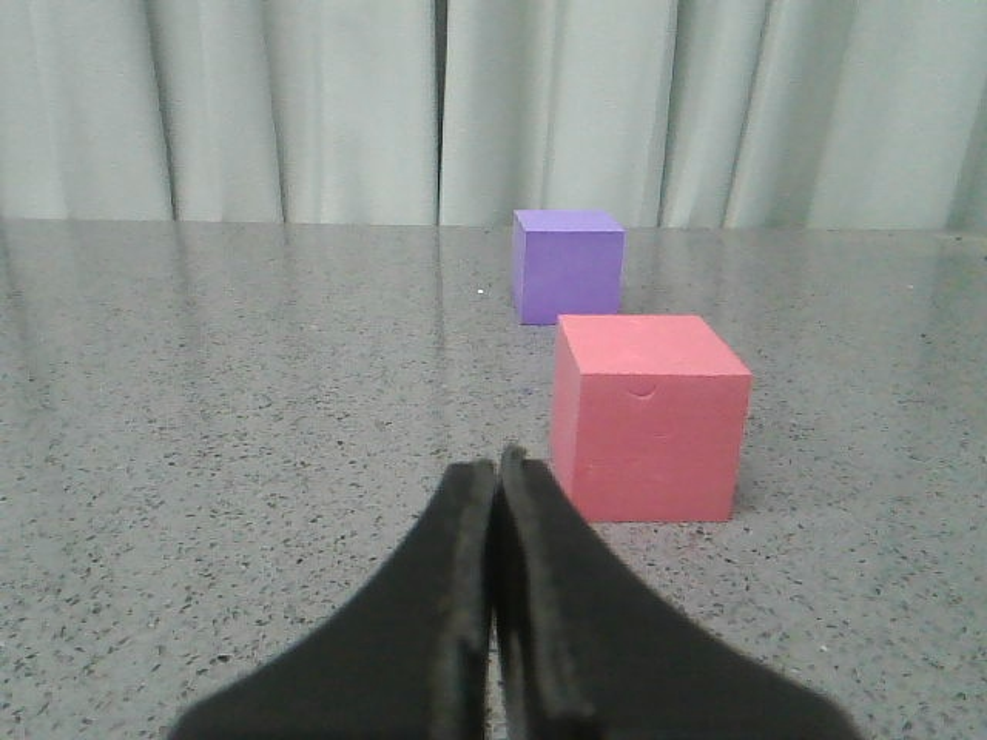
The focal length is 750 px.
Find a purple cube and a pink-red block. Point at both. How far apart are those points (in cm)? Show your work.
Purple cube: at (566, 250), depth: about 45.5 cm
Pink-red block: at (653, 392), depth: about 25.9 cm
Difference across the image: about 7.2 cm
Depth difference = 45.5 - 25.9 = 19.6 cm
Distance = sqrt(difference across the image^2 + depth difference^2) = sqrt(7.2^2 + 19.6^2) = 20.9 cm
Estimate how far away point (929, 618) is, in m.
0.236
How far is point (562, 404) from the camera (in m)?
0.299
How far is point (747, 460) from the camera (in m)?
0.323
